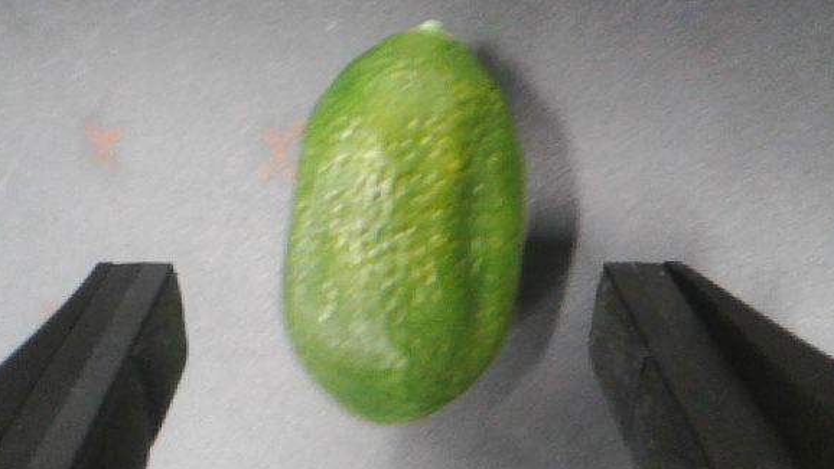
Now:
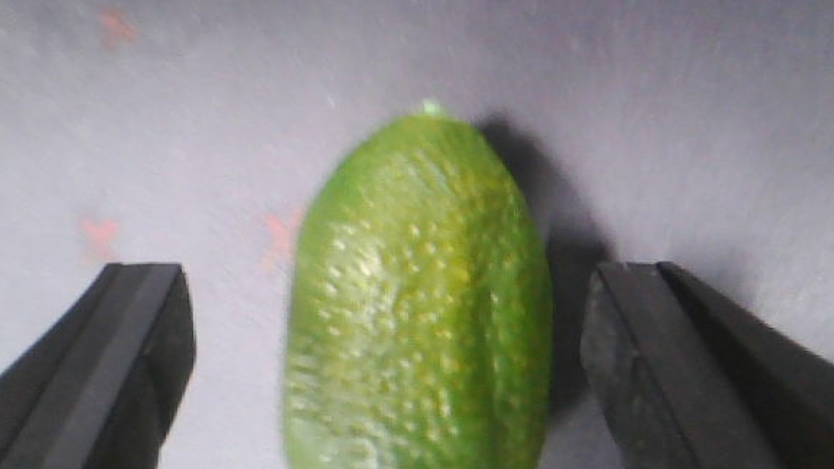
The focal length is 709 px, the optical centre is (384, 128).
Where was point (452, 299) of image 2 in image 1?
[443, 183]
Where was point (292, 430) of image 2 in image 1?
[292, 298]
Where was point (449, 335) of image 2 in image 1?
[439, 214]
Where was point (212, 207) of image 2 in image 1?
[212, 117]
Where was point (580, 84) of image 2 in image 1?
[562, 17]
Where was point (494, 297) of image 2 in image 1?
[479, 186]
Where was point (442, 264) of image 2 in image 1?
[436, 153]
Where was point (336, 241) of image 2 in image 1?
[341, 131]
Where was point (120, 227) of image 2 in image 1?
[121, 133]
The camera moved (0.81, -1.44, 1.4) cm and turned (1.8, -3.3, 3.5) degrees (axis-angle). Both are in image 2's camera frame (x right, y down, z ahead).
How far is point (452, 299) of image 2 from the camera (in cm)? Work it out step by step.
In image 1: (443, 183)
Lens distortion: small
Corrected for the turn = (443, 183) rotated by (-1.8, 3.3, -3.5) degrees = (489, 201)
Parallax in y = 201 − 299 = -98 px
Pixels from centre = 201 − 128 = 73 px
Depth = (focal length × move down − pixels from centre × move ahead) / parallax = (709 × (-1.44) − 73 × 1.4) / (-98) = (-1020.96 − 102.2) / (-98) = -1123.16 / (-98) = 11.5 cm
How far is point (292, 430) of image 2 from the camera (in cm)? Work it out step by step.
In image 1: (292, 298)
Lens distortion: small
Corrected for the turn = (292, 298) rotated by (-1.8, 3.3, -3.5) degrees = (344, 325)
Parallax in y = 325 − 430 = -105 px
Pixels from centre = 325 − 128 = 197 px
Depth = (focal length × move down − pixels from centre × move ahead) / parallax = (709 × (-1.44) − 197 × 1.4) / (-105) = (-1020.96 − 275.8) / (-105) = -1296.76 / (-105) = 12.4 cm
